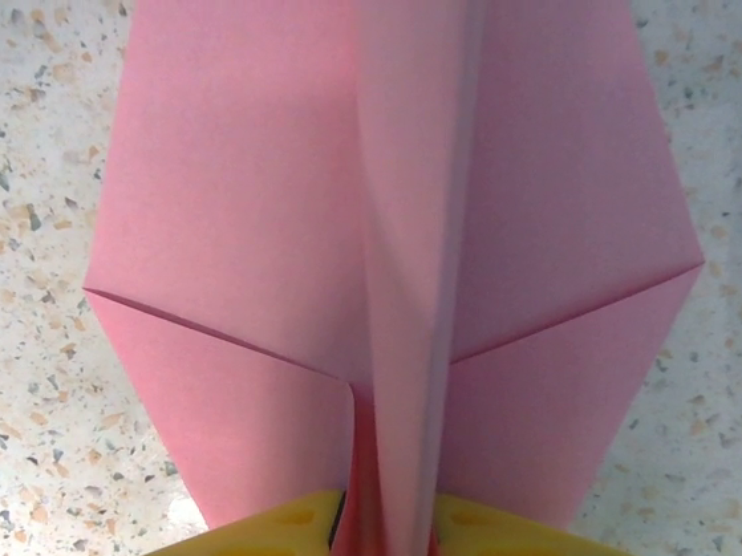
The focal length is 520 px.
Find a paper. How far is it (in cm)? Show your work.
Position in the image: (364, 195)
Opposite edges: (100, 317), (672, 317)
Size in pixels = 672 − 100 = 572 px
True size ≈ 9.8 cm
Distance from the camera = focal length × true size / size in pixels = 520 × 9.8 / 572 = 8.9 cm
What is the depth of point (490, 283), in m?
0.09
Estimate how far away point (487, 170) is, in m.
0.08
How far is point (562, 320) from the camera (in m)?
0.08
